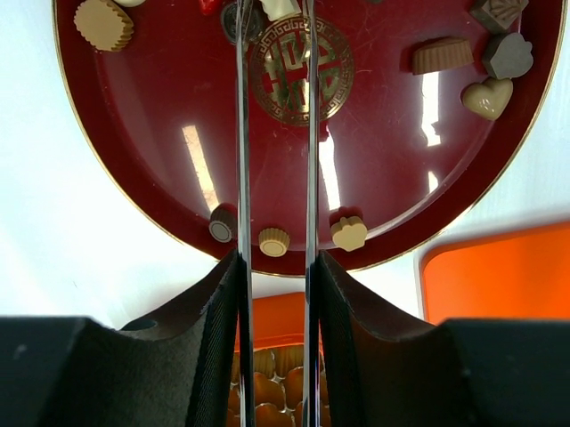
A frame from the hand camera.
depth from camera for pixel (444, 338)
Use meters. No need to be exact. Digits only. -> 0.03
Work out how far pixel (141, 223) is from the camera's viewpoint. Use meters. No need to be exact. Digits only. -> 0.29
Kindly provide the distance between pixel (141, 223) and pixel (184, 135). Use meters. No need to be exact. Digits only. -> 0.09
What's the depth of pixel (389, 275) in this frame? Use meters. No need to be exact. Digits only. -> 0.31
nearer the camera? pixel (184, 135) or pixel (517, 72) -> pixel (517, 72)
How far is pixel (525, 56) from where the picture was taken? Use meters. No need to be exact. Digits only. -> 0.21
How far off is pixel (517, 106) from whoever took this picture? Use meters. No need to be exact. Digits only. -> 0.23
